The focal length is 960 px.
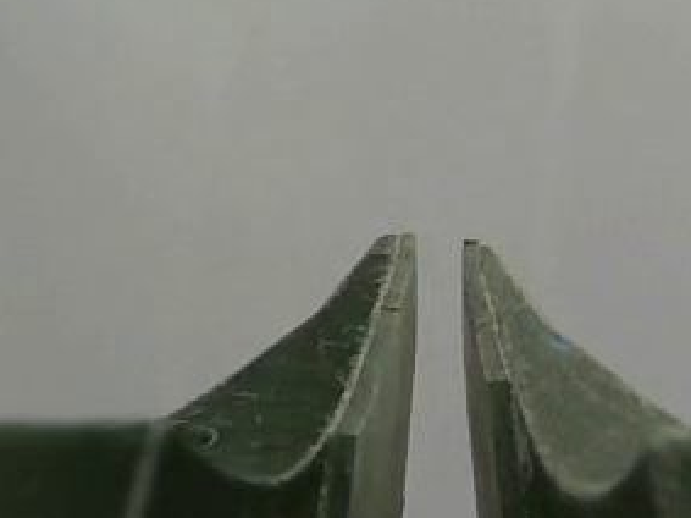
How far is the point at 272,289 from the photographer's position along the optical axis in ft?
1.692

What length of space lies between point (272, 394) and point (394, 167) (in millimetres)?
423

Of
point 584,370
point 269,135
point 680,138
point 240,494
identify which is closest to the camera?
point 240,494

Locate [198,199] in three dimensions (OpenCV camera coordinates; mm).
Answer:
(-77, -33, 521)

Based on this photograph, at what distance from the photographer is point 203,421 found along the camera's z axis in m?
0.082

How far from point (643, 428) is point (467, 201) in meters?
0.428

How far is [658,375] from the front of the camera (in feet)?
1.590

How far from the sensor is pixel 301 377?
0.092 meters

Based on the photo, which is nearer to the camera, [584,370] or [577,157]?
[584,370]

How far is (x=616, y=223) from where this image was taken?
0.488 meters

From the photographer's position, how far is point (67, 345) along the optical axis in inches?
21.01

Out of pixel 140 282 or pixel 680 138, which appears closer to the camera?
pixel 680 138

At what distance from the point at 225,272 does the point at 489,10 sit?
0.648 ft

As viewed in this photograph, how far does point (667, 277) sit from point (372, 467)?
0.426 metres

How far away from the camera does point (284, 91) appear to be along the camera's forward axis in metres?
0.515

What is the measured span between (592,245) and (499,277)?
0.382 m

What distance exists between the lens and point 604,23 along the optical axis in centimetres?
49.2

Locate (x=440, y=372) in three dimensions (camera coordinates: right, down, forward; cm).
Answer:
(5.0, 5.8, 50.3)

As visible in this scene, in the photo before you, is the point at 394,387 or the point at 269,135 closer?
the point at 394,387

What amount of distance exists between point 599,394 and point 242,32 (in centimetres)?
45.9

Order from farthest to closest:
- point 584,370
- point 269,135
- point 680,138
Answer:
point 269,135
point 680,138
point 584,370

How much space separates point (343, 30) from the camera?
51.1cm

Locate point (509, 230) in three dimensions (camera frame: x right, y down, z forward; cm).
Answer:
(8.6, -1.5, 49.7)
